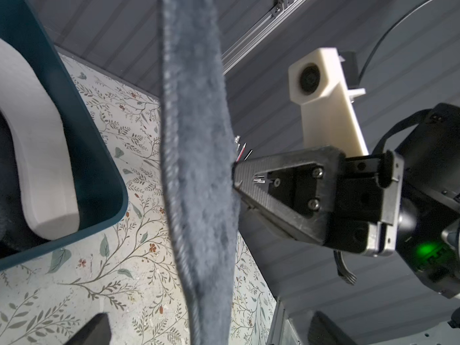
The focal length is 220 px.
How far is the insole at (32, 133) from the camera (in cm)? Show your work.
Physical size ≈ 6.2 cm
Edge pixels: (12, 140), (62, 124)
Apparent size = √((62 − 12)² + (140 − 124)²) = 52 px
Distance = focal length × physical size ÷ apparent size = 220 × 6.2 ÷ 52 = 26.2 cm
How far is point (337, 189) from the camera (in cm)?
14.8
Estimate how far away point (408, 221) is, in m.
0.19
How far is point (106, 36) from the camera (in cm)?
47.1
